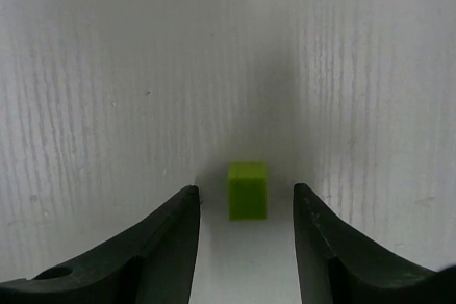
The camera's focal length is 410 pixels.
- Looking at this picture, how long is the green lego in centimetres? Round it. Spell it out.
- Two centimetres.
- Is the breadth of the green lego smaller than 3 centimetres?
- Yes.
